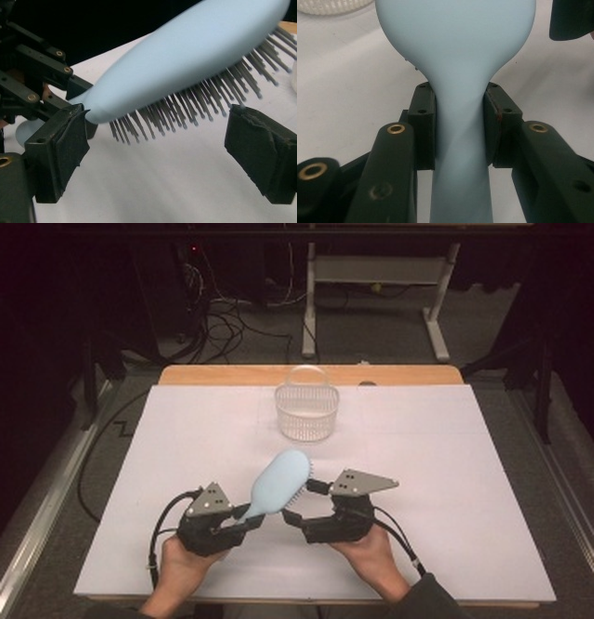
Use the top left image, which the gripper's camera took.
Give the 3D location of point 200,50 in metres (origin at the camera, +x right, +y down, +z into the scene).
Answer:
(0.020, -0.023, 0.078)

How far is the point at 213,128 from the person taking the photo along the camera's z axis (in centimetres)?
22.8

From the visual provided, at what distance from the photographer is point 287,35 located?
8.8 centimetres

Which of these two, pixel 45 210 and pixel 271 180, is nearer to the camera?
pixel 271 180

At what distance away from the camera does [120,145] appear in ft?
0.754

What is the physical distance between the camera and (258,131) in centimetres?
8.0

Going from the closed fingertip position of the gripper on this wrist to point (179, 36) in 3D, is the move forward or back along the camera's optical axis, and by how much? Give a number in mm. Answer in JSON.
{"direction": "back", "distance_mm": 28}

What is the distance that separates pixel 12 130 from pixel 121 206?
209 millimetres

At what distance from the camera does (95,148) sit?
0.231 metres

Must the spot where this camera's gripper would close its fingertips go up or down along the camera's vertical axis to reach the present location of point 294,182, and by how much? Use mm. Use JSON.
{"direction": "down", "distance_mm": 18}

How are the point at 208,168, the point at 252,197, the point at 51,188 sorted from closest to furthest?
the point at 51,188, the point at 252,197, the point at 208,168

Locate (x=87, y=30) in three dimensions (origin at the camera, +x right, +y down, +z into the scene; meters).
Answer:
(-0.291, -0.388, 0.949)

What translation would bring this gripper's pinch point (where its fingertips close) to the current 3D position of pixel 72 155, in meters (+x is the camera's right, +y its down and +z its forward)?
(-0.035, 0.012, -0.031)

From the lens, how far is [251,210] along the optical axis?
0.158 metres

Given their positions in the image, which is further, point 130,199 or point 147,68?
point 130,199

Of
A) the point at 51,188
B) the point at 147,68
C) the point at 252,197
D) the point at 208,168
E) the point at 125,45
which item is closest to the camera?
the point at 51,188

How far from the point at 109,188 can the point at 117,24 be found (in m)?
0.961

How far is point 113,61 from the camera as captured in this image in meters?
0.405

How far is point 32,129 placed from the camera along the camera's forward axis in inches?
6.55

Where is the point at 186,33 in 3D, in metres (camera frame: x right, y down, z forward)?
(0.016, -0.032, 0.083)

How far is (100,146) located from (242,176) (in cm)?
14.9

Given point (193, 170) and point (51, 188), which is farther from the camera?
point (193, 170)

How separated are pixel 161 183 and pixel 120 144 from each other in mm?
68

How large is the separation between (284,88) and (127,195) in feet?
0.760

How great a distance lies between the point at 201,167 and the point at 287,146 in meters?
0.132

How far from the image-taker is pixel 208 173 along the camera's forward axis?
18.8 cm

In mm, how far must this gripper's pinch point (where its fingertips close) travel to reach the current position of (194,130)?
128
